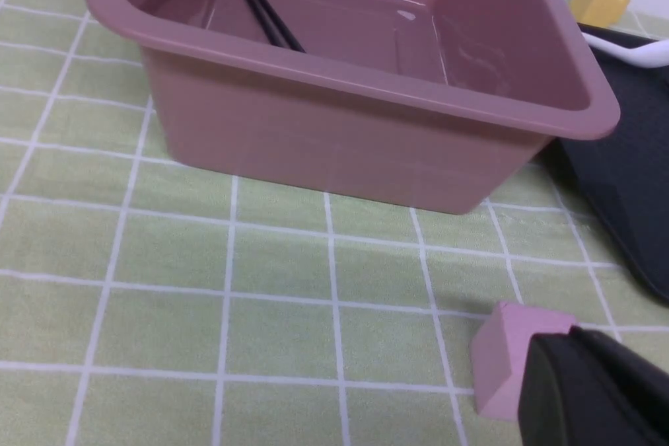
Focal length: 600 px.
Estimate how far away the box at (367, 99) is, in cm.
26.1
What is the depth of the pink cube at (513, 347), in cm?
24.2
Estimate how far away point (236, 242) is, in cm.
27.3
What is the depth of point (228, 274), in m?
0.259
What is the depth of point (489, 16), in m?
0.388
